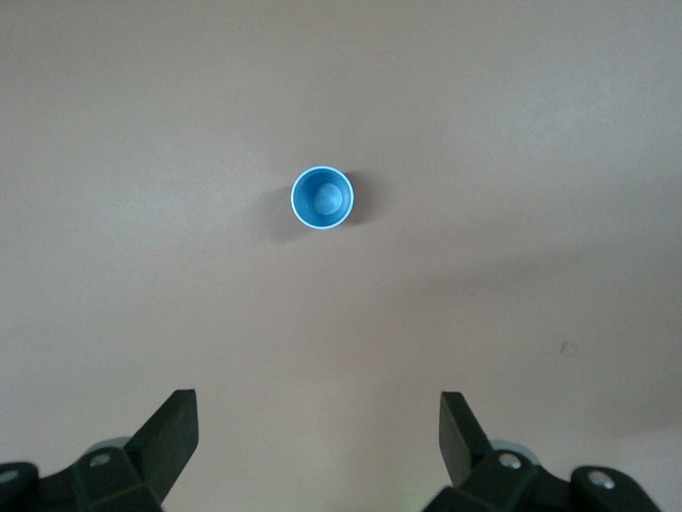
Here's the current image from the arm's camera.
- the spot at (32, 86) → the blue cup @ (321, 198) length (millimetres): 449
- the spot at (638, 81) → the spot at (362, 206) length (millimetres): 440
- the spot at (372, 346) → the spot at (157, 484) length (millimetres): 537
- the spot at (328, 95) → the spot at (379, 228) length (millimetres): 208
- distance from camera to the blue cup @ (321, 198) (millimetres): 609
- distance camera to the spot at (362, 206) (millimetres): 620
